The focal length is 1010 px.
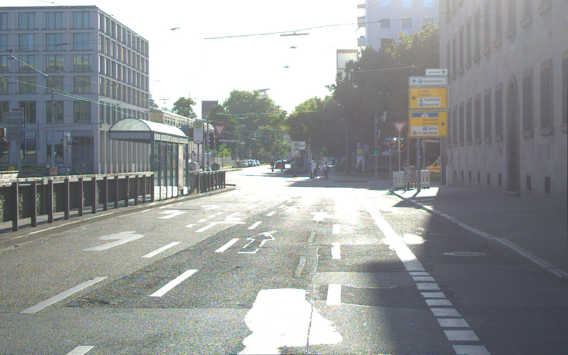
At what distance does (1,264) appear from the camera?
15282 millimetres

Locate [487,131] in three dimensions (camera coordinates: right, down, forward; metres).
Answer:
(10.10, -2.06, 49.96)

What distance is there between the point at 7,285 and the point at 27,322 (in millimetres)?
2946

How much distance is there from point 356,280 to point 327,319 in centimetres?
327

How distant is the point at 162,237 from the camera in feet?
69.3

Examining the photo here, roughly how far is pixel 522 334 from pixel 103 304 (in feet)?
14.7

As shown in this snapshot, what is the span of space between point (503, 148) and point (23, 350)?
3902 centimetres

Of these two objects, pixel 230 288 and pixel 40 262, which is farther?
pixel 40 262

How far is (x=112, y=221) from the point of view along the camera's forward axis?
26.1m

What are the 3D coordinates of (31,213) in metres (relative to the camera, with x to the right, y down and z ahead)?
(-5.22, 0.82, 21.07)

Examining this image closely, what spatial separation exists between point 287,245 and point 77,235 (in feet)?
16.6

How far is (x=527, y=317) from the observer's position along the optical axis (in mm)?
10417

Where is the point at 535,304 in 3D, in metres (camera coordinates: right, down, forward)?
(2.79, 1.43, 11.17)

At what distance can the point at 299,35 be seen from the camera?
55862 millimetres

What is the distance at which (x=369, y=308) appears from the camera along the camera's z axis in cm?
1072

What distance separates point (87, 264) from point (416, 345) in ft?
25.9

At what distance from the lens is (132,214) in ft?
94.3

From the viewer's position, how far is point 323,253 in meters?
17.5

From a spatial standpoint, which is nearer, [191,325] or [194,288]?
[191,325]

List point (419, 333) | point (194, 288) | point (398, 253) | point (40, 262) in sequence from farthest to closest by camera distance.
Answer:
1. point (398, 253)
2. point (40, 262)
3. point (194, 288)
4. point (419, 333)

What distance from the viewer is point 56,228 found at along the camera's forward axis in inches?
858

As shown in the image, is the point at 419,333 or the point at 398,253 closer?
the point at 419,333

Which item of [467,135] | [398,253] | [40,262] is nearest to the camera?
[40,262]
